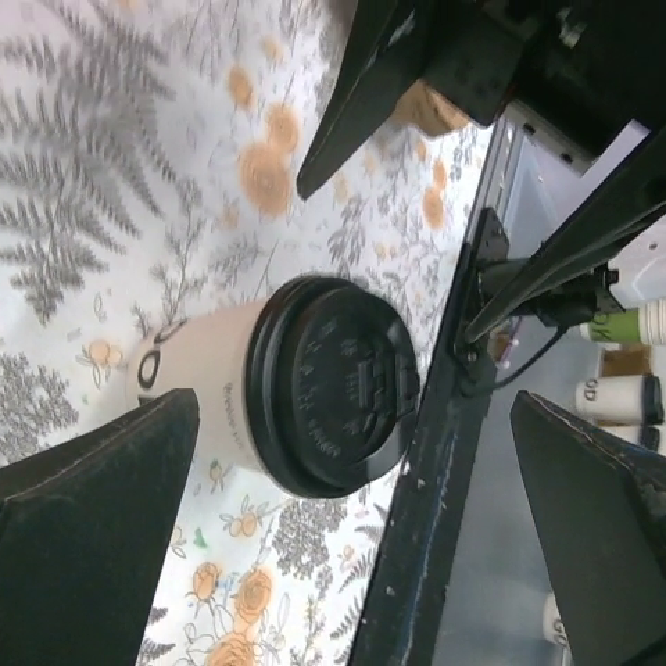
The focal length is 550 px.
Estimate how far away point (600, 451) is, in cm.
9.9
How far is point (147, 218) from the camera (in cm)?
27.4
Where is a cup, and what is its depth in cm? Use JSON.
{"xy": [304, 378], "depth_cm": 19.0}
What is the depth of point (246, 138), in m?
0.330
